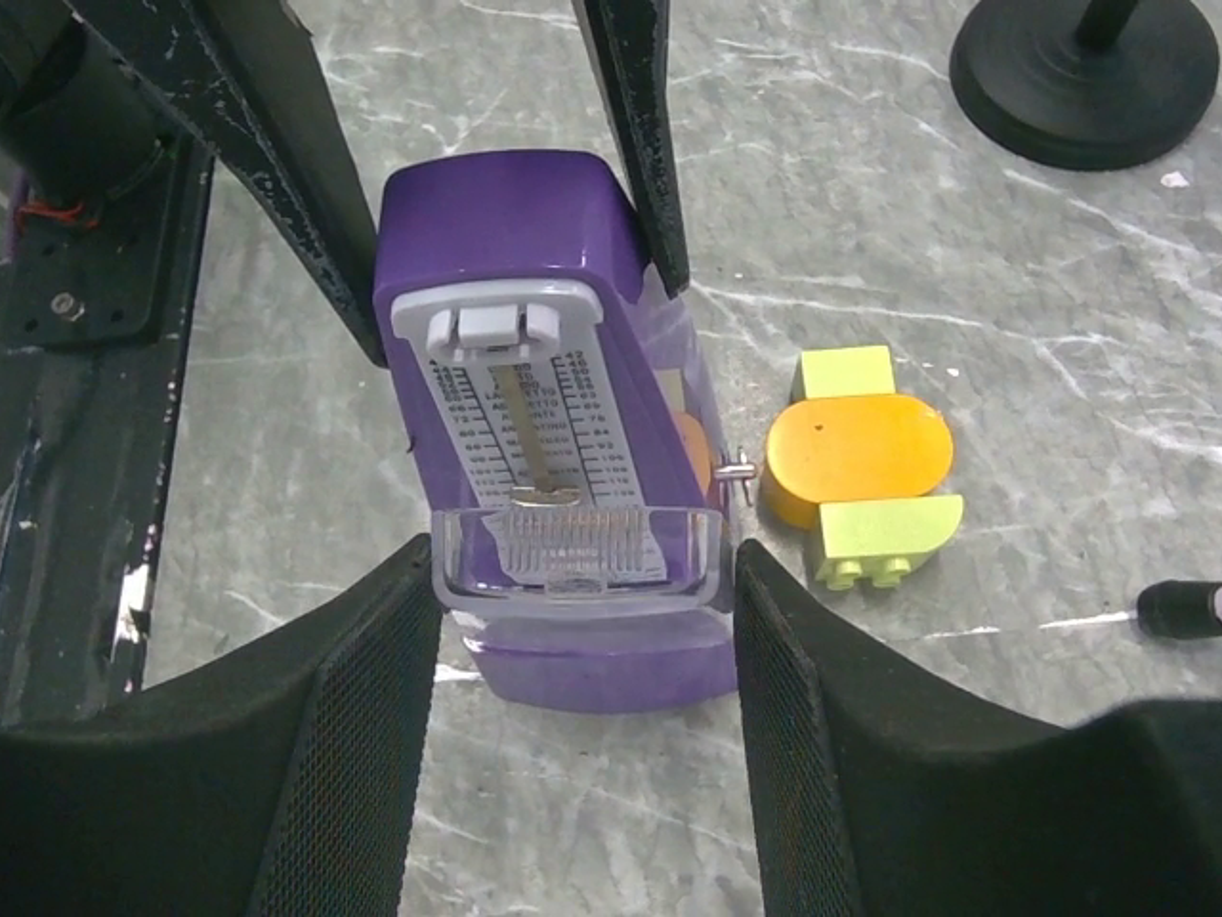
Hey, how wide's the orange-and-yellow-green block @ (860, 440) (millimetres)?
65

